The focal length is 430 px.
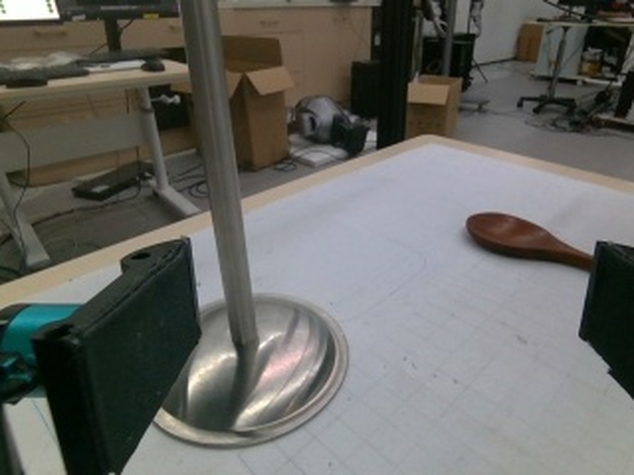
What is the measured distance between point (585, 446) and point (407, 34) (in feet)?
5.584

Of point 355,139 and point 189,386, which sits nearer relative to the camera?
point 189,386

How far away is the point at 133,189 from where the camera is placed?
2190 millimetres

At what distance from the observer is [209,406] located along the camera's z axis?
0.280 meters

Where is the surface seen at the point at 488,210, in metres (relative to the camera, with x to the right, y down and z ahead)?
(0.212, -0.033, 0.518)

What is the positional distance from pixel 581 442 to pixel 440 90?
253.7 cm

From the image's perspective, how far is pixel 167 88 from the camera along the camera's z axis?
215.3 centimetres

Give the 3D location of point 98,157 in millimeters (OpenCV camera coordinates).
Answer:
(-1118, -413, 2282)

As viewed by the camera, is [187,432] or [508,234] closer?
[187,432]

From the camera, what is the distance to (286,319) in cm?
34.8

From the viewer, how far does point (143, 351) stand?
72 millimetres

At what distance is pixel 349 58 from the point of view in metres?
3.221

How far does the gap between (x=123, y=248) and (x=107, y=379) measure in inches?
17.46

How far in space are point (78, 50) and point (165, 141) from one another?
586 millimetres

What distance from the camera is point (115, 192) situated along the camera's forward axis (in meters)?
2.126

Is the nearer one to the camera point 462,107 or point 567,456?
point 567,456

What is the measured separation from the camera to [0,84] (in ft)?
4.305
